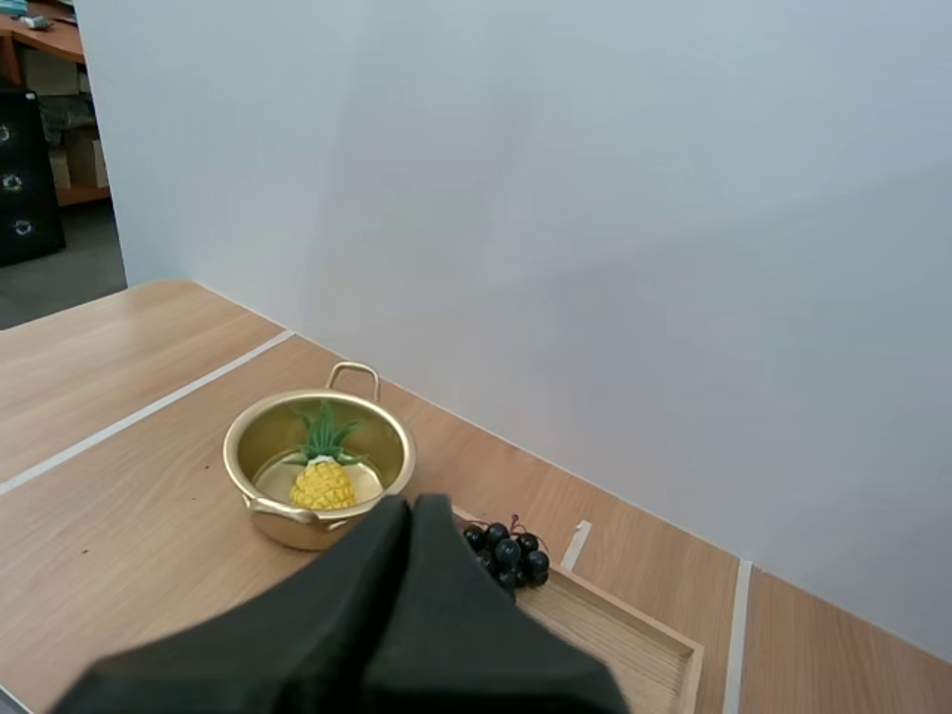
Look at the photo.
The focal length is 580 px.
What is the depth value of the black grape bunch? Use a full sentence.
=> The black grape bunch appears at a camera distance of 46.8 centimetres.
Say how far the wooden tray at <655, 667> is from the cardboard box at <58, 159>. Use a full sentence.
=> The wooden tray at <655, 667> and the cardboard box at <58, 159> sit about 265.5 centimetres from each other.
